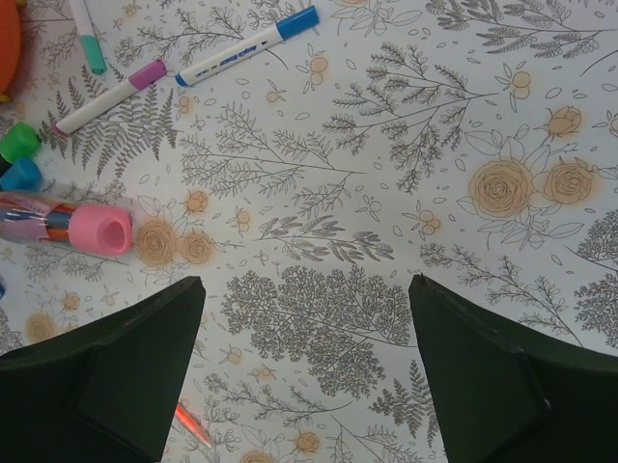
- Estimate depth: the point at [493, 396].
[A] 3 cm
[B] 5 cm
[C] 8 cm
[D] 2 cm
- C
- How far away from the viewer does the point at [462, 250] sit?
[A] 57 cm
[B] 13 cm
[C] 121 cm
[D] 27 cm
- D
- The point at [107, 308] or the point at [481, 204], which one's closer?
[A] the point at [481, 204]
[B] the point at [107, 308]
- A
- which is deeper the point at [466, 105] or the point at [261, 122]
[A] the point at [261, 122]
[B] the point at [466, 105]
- A
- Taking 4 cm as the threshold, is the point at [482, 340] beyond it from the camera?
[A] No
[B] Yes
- B
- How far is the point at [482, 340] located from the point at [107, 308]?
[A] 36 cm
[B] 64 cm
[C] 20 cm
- A
